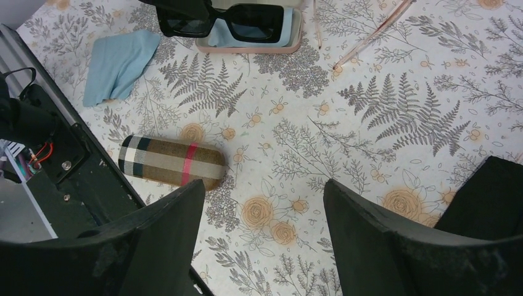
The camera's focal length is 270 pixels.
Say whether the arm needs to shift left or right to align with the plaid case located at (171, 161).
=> left
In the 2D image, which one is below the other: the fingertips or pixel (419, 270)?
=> pixel (419, 270)
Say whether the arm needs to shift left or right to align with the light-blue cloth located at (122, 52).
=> left
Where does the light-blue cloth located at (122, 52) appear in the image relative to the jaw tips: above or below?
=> above
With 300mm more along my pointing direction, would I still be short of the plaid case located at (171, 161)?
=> no
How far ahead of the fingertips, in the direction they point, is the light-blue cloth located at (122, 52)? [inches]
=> 13.5in
